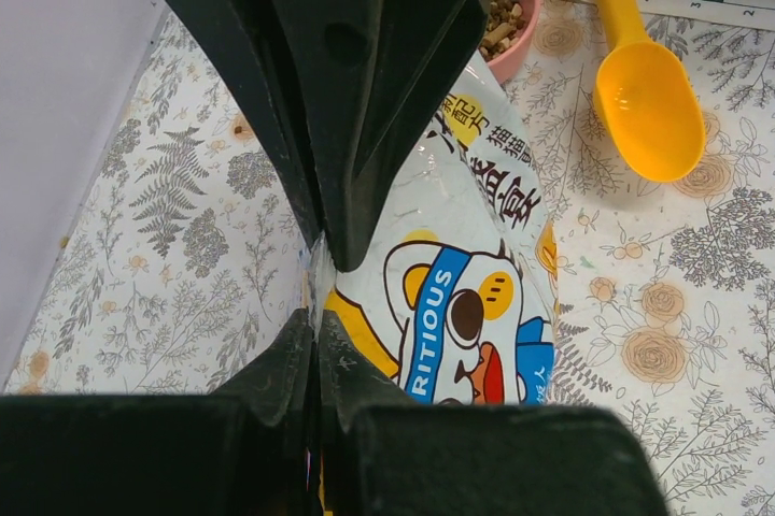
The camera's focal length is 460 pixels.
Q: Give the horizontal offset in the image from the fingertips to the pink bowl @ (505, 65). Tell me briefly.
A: Approximately 6.2in to the right.
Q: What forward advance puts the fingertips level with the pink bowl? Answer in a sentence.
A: It's 11.7in.
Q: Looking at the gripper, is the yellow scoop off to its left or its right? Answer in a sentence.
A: For the yellow scoop, it's right.
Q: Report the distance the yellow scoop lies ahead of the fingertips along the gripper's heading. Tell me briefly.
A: Approximately 9.7in.
